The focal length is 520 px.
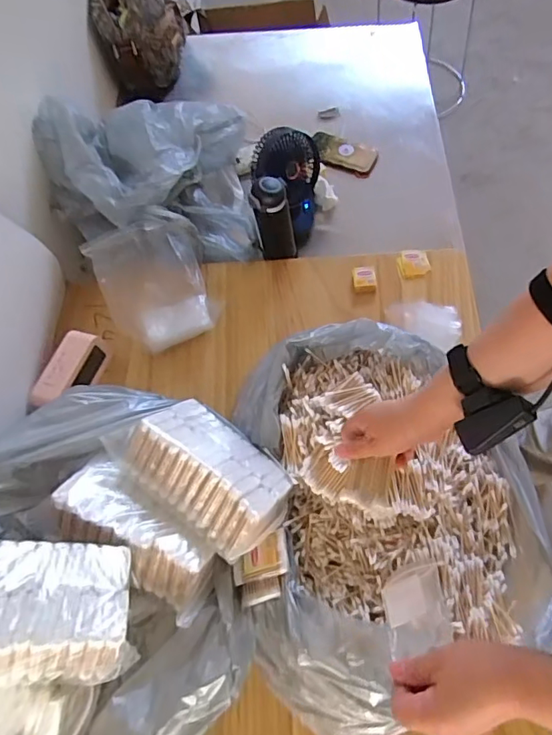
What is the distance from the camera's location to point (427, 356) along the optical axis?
0.80m

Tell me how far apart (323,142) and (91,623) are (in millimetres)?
1065

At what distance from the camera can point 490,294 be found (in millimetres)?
1512

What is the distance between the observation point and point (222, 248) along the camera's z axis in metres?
1.05

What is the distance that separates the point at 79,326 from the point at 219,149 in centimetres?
49.5

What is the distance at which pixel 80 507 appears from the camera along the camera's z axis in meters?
0.69

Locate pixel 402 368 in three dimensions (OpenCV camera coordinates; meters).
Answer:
(0.200, -0.003, 0.787)

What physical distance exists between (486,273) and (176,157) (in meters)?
1.04

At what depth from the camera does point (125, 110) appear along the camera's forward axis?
109.8 cm

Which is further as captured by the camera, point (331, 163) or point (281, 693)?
point (331, 163)

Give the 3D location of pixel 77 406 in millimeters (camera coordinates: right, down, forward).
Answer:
(-258, 44, 758)

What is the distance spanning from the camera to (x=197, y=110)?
1.07 metres

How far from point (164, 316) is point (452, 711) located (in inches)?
28.70

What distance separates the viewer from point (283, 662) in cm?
68.6

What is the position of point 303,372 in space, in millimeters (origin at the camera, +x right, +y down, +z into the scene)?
(47, 0, 796)

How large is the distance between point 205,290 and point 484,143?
1.39m

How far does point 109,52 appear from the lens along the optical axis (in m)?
1.24

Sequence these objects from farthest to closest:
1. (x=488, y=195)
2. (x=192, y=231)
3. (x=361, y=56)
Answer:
(x=361, y=56) > (x=488, y=195) > (x=192, y=231)

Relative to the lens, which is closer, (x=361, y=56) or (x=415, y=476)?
(x=415, y=476)

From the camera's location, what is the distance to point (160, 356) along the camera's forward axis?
3.146ft

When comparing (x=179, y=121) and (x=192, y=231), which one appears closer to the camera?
(x=192, y=231)

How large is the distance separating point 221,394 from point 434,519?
1.455 feet

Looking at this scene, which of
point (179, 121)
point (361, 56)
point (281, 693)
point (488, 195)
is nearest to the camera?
point (281, 693)
